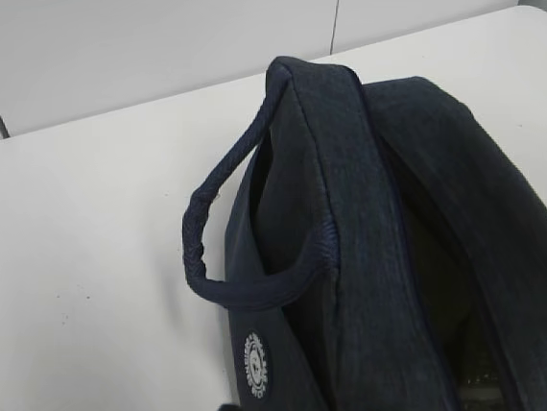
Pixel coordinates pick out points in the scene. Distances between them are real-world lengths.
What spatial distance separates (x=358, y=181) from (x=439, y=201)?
54mm

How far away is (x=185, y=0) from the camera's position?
1.657ft

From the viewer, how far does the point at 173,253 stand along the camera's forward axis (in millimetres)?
423

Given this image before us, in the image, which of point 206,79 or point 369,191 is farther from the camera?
point 206,79

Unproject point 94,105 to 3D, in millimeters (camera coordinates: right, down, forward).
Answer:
(-205, -115, 543)

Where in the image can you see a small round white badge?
[254,363]

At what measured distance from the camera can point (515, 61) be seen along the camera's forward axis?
2.043ft

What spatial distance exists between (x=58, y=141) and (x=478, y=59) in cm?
53.9

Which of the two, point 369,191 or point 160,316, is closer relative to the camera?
point 369,191

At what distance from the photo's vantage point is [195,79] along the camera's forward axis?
581 millimetres

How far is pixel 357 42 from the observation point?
2.157 ft

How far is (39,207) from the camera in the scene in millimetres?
457

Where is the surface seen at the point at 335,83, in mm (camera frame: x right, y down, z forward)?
(32, -63, 239)

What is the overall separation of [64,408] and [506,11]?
2.543 ft

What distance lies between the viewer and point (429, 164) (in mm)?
230

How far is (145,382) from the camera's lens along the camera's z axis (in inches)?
13.78

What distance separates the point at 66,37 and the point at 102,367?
1.056 feet
